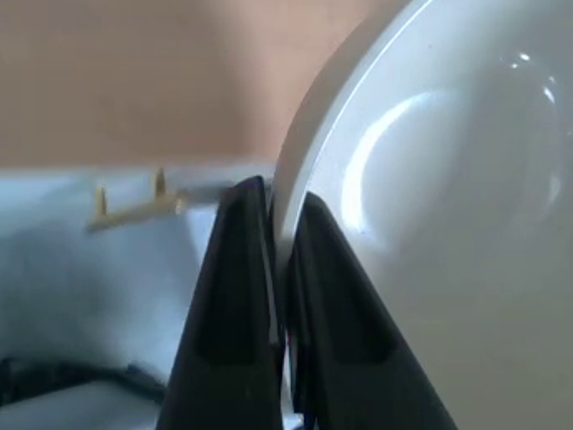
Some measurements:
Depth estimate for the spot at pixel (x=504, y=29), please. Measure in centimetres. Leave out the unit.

15.6

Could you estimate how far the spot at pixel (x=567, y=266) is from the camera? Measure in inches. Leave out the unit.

7.3

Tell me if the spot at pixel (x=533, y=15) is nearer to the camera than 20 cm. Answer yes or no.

yes

